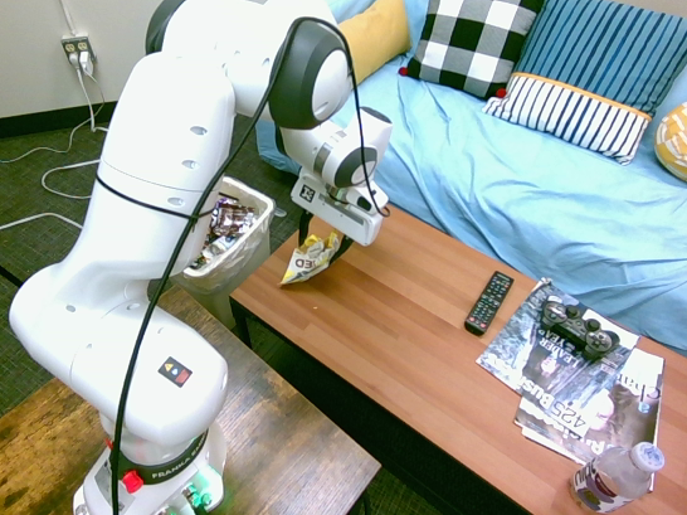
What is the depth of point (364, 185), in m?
0.951
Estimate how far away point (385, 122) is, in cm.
88.3
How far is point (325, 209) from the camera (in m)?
1.016
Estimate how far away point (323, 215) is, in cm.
102.2
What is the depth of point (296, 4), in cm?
54.0
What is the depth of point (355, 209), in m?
0.965
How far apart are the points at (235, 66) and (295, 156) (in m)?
0.432
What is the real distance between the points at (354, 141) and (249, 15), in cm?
40.8
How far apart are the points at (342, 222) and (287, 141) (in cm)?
22.5
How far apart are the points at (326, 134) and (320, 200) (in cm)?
20.2
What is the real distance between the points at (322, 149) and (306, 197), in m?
0.208
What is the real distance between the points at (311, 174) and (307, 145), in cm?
16.2
